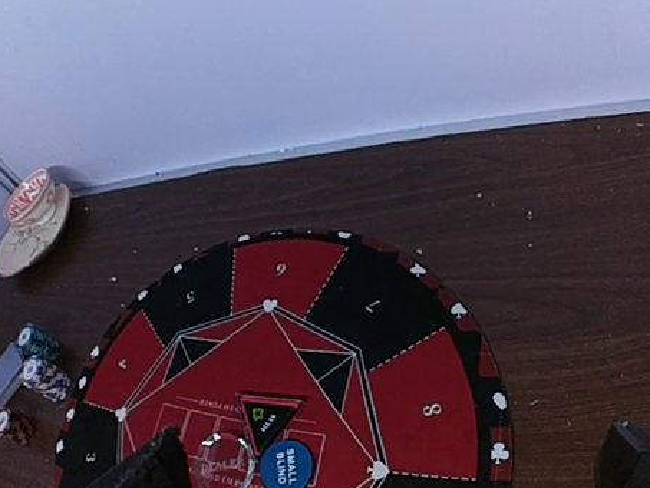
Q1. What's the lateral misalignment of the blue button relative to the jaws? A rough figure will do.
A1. left 9 cm

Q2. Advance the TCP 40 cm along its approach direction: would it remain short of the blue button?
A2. no

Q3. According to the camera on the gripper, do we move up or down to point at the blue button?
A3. down

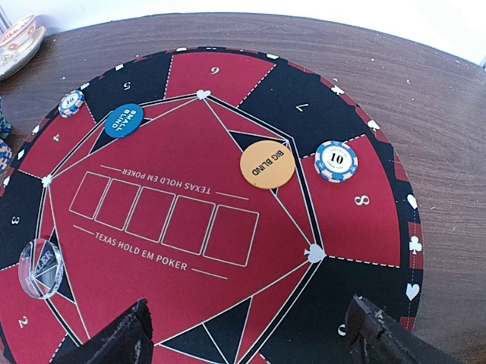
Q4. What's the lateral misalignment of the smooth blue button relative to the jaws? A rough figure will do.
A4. left 14 cm

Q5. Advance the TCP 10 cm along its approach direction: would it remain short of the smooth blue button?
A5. yes

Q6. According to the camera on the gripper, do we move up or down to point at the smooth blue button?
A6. up

